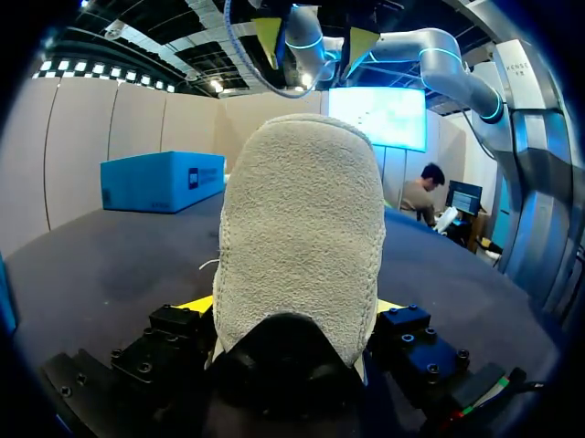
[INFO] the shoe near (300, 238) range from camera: 7.9 centimeters
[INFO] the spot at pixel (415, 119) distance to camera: 133.8 centimeters
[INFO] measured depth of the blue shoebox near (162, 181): 35.5 centimeters
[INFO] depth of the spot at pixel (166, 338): 6.2 centimeters
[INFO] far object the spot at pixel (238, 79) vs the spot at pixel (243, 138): The spot at pixel (238, 79)
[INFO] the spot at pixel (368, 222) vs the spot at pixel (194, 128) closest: The spot at pixel (368, 222)
